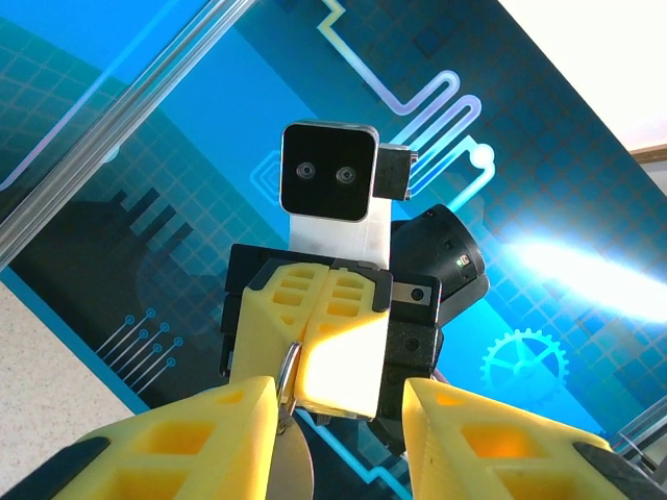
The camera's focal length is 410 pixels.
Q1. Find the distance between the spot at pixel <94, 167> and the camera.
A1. Approximately 708 mm.

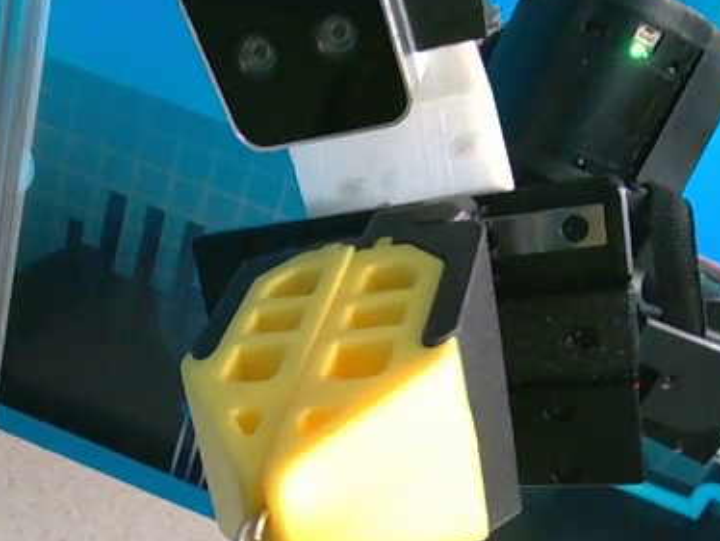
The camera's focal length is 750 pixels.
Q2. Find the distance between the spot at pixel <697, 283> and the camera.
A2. Approximately 240 mm.

